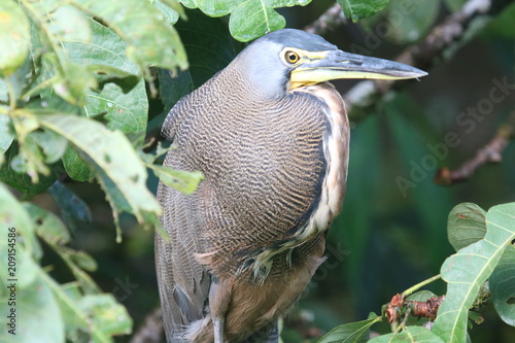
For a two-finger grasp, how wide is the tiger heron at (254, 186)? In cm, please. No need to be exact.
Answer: 15 cm
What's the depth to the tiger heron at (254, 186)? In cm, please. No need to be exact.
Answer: 91 cm
